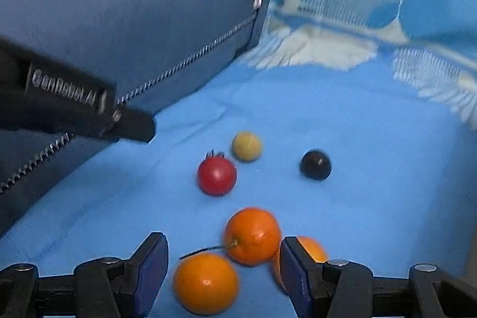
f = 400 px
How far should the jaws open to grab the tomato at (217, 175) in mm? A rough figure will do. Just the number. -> 32
